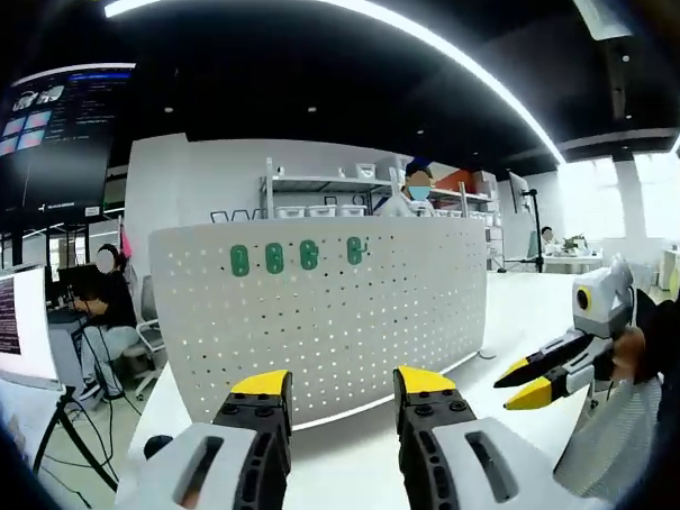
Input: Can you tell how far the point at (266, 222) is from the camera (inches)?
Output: 13.0 in
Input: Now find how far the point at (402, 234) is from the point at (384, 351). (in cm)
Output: 22.0 cm
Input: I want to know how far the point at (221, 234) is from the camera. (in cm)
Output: 30.4 cm
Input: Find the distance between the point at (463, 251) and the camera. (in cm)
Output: 50.2 cm
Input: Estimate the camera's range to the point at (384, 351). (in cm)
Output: 41.4 cm
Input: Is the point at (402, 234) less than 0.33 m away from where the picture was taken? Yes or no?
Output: No
